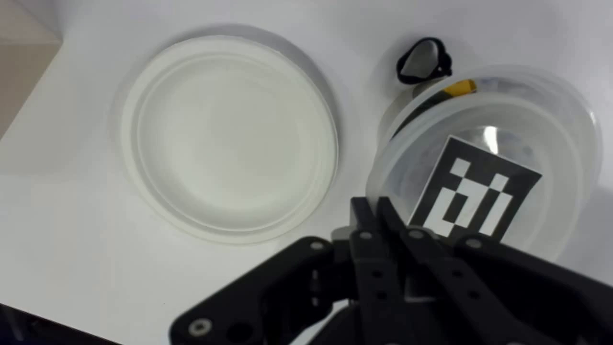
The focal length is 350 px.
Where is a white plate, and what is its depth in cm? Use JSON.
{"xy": [230, 139], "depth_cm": 24.6}
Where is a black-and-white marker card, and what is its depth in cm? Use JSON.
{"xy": [471, 189], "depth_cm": 17.6}
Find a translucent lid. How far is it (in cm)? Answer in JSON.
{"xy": [550, 191], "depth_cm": 17.5}
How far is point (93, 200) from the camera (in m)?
0.274
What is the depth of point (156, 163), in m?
0.252
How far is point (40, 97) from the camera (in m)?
0.243
